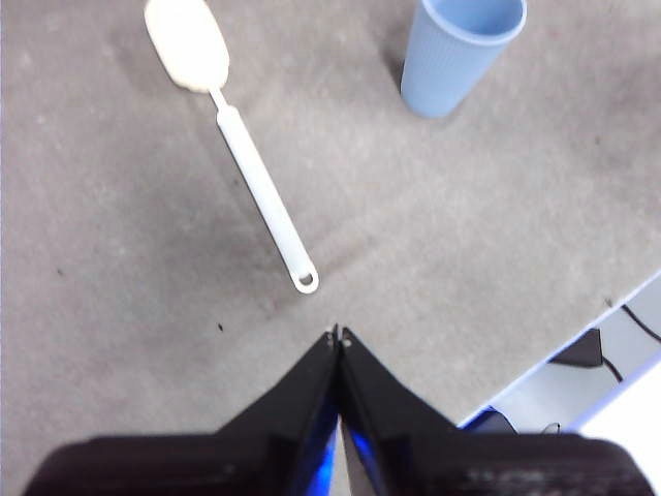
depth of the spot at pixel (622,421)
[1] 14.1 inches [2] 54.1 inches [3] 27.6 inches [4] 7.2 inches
1

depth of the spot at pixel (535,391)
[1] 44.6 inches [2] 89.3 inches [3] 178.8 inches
1

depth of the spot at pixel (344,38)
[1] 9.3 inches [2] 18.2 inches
2

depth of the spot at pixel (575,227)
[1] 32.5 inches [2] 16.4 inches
2

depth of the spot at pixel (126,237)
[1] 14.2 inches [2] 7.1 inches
1

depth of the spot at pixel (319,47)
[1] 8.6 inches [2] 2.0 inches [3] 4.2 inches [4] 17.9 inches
4

